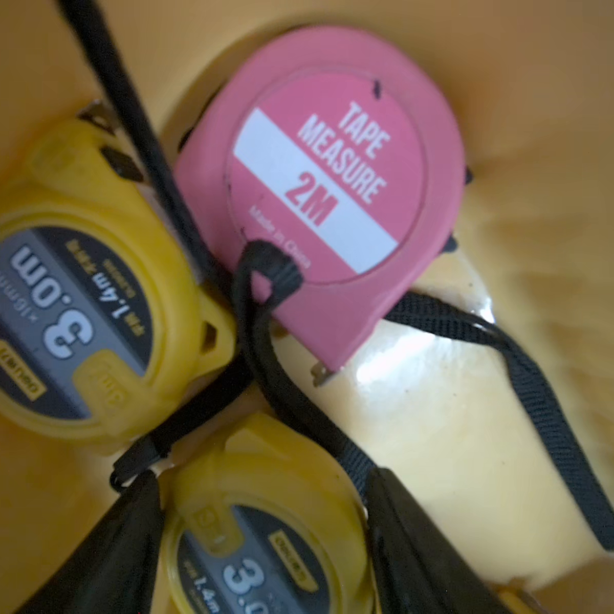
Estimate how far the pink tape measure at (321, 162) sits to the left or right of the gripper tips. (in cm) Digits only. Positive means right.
1.3

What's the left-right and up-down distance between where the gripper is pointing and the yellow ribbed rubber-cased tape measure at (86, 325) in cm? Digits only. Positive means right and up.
-3.6, 5.1

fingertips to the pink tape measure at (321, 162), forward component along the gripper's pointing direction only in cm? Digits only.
1.3

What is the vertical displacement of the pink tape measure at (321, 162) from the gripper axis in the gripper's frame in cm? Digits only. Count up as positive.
7.9

